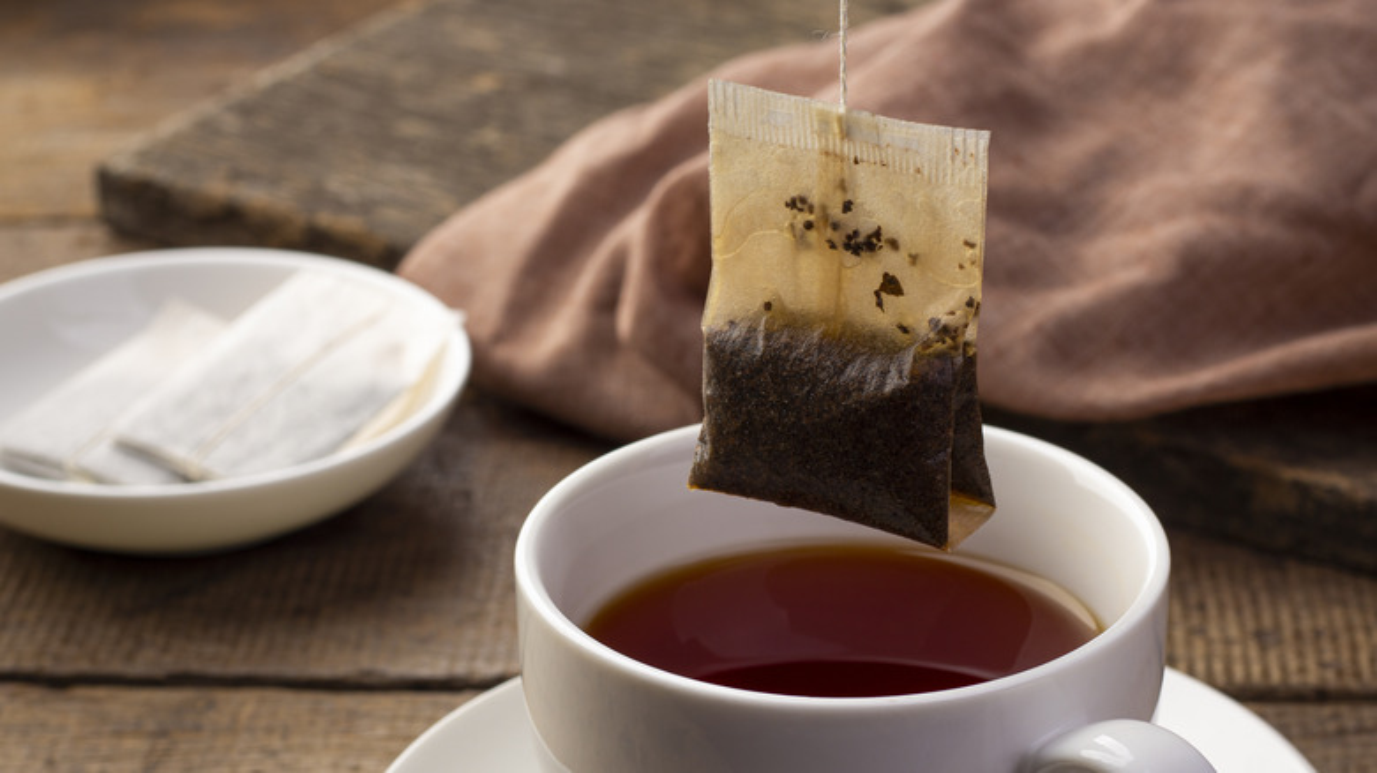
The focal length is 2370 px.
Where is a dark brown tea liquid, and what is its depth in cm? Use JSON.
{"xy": [842, 620], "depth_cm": 35.5}
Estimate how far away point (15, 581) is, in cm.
45.5
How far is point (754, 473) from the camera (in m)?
0.321
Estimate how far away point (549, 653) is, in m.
0.313
